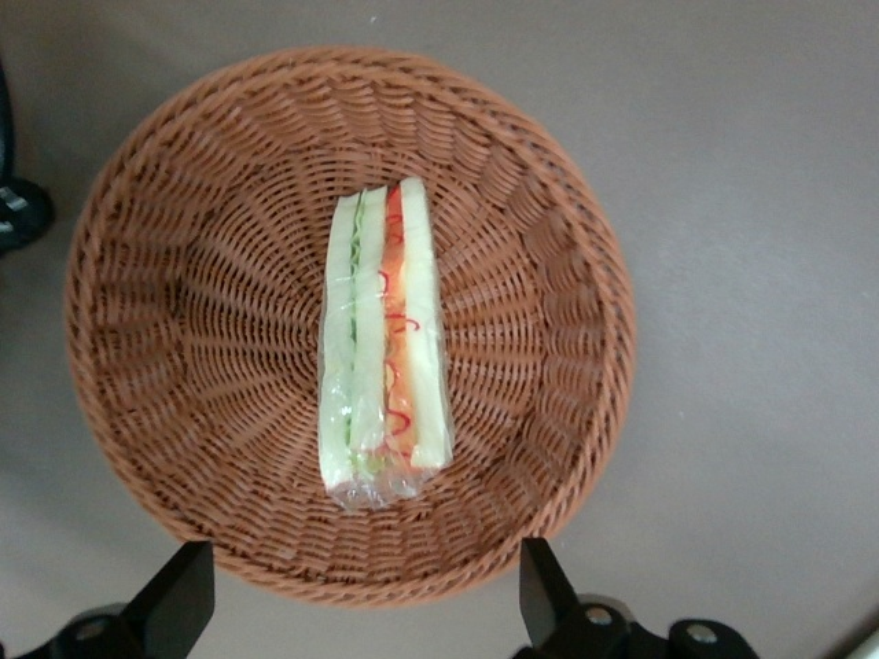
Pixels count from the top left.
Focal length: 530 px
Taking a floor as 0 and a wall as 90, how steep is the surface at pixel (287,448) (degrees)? approx. 2 deg
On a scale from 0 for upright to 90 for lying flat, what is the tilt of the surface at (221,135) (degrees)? approx. 26 deg
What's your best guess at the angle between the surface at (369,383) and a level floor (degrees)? approx. 42 deg
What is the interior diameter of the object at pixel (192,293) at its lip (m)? approx. 0.27 m
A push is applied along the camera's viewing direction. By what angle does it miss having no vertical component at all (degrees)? approx. 78 deg
